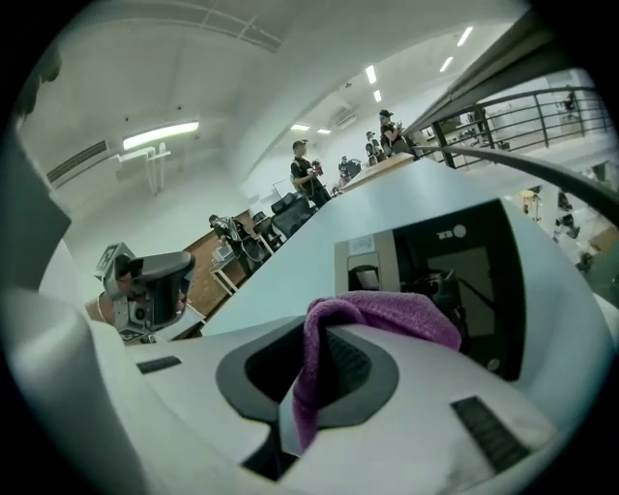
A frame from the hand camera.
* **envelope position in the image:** No envelope in view.
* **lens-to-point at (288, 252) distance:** 0.61 m.
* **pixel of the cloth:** (387, 315)
